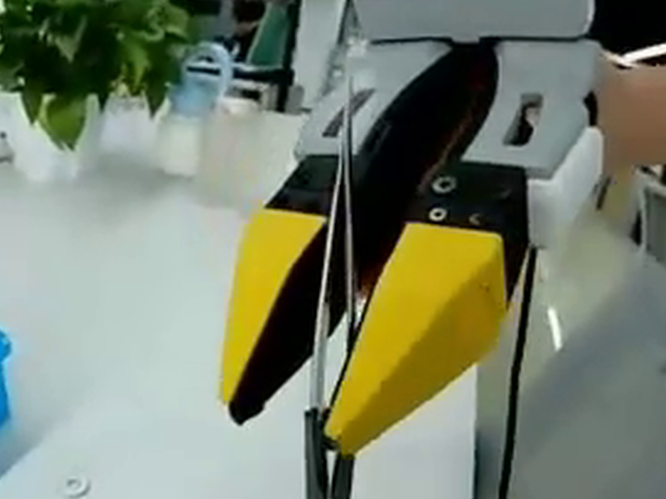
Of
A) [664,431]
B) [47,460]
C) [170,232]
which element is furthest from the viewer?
[170,232]

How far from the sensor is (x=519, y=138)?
124 mm

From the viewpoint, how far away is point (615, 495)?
0.20 m

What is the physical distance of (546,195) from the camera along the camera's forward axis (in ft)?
0.35

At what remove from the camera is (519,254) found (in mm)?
108

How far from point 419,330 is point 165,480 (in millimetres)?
220

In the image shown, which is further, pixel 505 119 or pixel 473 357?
pixel 505 119

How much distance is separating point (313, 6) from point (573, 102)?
22.689ft

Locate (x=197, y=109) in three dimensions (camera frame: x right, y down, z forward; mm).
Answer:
(-205, -214, 751)

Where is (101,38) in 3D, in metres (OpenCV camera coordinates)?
(-0.290, -0.269, 0.570)

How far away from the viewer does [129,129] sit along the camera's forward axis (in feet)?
3.54

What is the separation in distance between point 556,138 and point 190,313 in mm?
359

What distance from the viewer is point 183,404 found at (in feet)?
1.02

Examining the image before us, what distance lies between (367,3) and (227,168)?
21.68 inches

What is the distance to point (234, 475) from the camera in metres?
0.27

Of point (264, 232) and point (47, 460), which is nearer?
point (264, 232)

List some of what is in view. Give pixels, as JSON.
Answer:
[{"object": "tweezers", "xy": [323, 485]}]

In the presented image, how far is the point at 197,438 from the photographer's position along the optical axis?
0.938 ft
